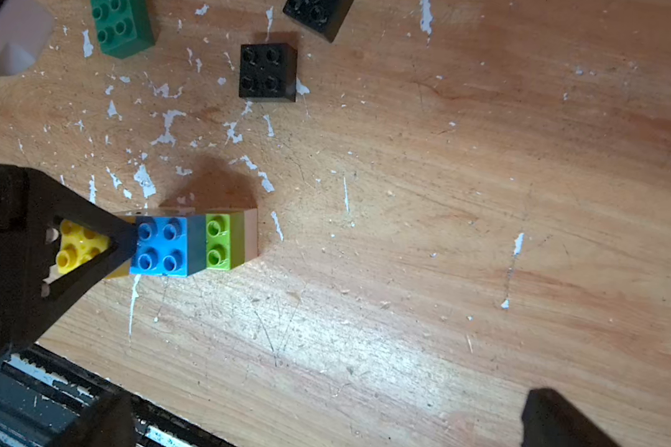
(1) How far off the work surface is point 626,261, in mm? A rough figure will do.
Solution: Around 0 millimetres
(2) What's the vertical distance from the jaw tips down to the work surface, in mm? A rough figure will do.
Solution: Around 170 millimetres
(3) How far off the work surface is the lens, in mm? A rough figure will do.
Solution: Around 261 millimetres
